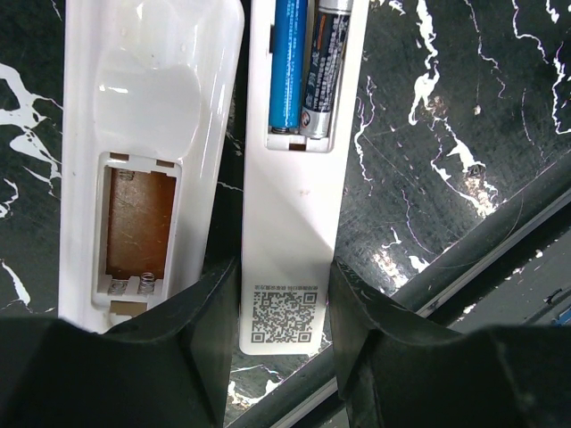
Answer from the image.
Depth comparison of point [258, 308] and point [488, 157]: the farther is point [488, 157].
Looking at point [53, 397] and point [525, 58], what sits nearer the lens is point [53, 397].
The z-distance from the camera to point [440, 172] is 160 mm.
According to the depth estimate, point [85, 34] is 96 mm from the camera.
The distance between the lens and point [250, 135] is 117 mm.
